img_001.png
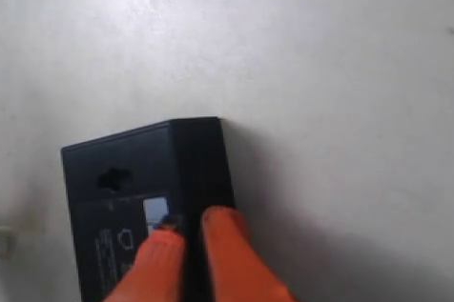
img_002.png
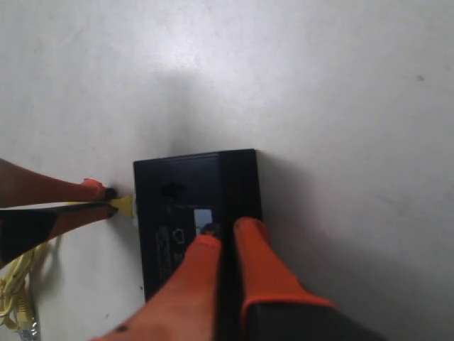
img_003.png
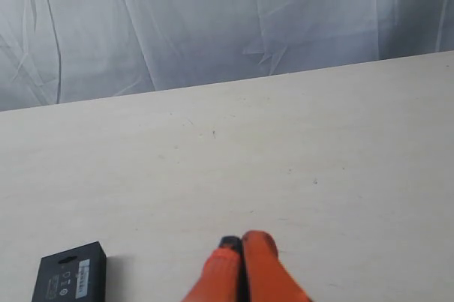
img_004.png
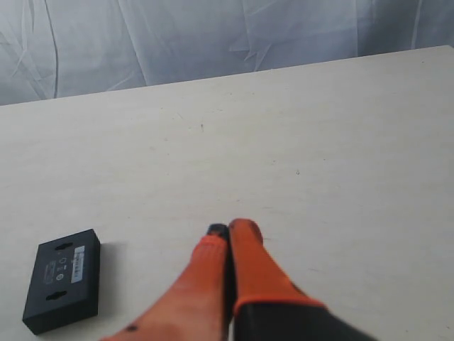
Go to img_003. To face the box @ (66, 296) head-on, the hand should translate 0.139 m left and 0.131 m down.
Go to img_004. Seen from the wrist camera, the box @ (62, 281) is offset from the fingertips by 0.140 m left.
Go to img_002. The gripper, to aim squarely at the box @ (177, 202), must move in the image up.
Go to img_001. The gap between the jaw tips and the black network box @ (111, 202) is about 0.029 m.
